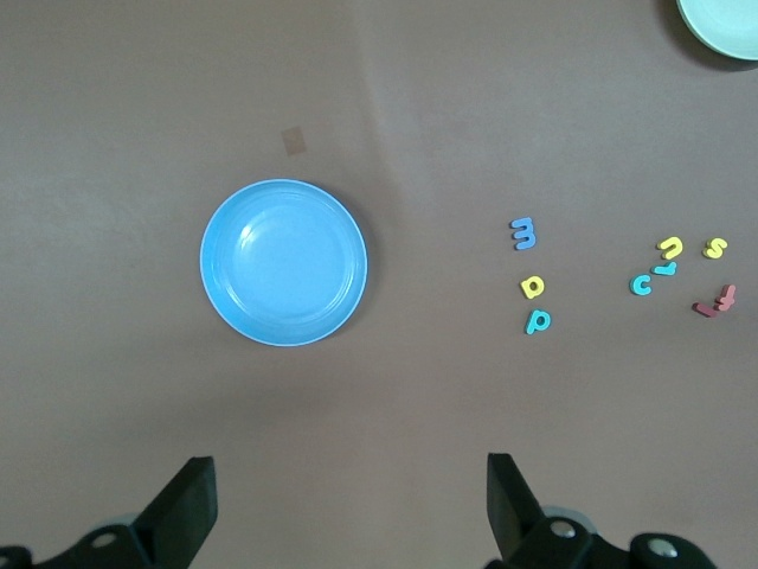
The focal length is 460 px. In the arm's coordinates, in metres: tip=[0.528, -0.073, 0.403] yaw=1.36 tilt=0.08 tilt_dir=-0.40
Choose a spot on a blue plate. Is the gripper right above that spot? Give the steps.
Blue plate: at (284, 262)
Spot straight below the gripper: (379, 284)
Error right in the picture ~ -0.115 m
Error up in the picture ~ 0.031 m
Picture right, in the arm's axes = (cos(yaw), sin(yaw)) = (cos(1.36), sin(1.36)) = (0.209, 0.978)
Picture up, in the arm's axes = (-sin(yaw), cos(yaw)) = (-0.978, 0.209)
Move = error right * picture right + error up * picture up = -0.115 * (0.209, 0.978) + 0.031 * (-0.978, 0.209) = (-0.054, -0.106) m
Goal = tip + move = (0.528, -0.073) + (-0.054, -0.106) = (0.474, -0.179) m
Length of the move = sqrt((-0.054)**2 + (-0.106)**2) = 0.119 m
Lined up (within 0.02 m)? 0.119 >= 0.02, so no
